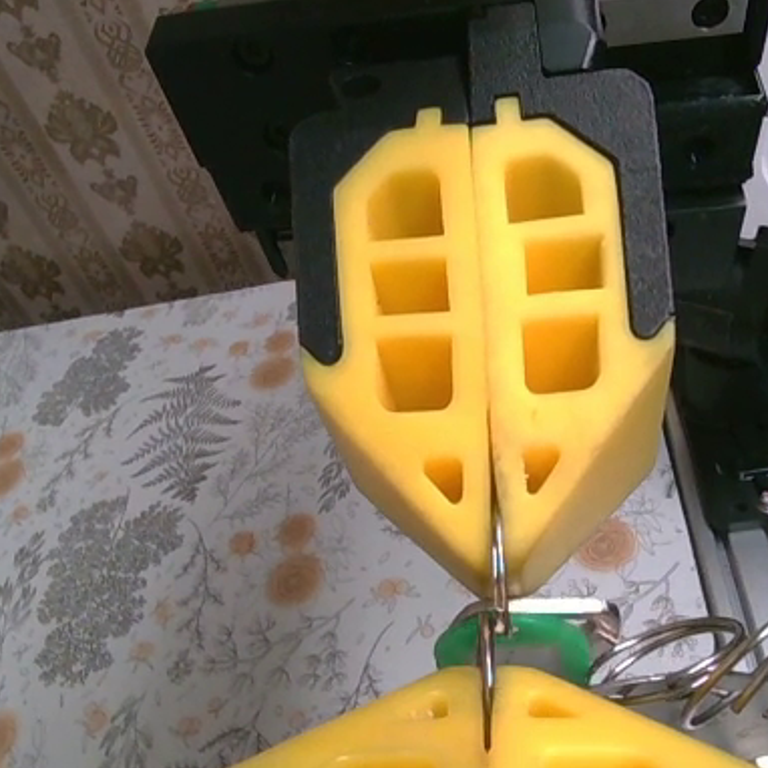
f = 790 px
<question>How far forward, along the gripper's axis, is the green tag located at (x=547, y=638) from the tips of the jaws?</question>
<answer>1.5 cm.</answer>
